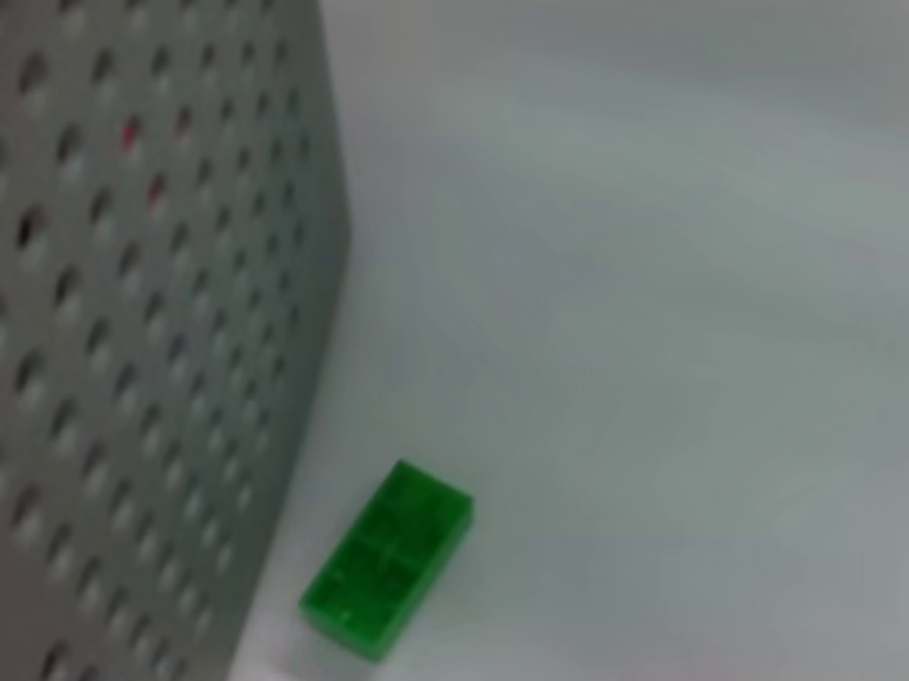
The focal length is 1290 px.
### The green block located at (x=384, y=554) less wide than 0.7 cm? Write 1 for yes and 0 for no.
0

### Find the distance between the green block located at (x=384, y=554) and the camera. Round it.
22 cm

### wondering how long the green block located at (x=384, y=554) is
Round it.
3 cm

